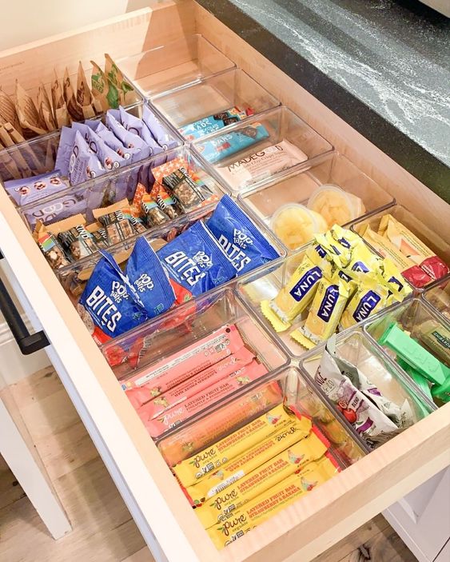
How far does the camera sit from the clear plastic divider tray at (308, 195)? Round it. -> 120 centimeters
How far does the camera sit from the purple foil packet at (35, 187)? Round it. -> 118 centimeters
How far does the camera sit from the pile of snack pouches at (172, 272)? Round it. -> 107 centimeters
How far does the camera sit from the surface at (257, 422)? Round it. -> 101 centimeters
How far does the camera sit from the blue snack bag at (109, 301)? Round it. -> 104 centimeters
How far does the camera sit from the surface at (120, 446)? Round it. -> 86 centimeters
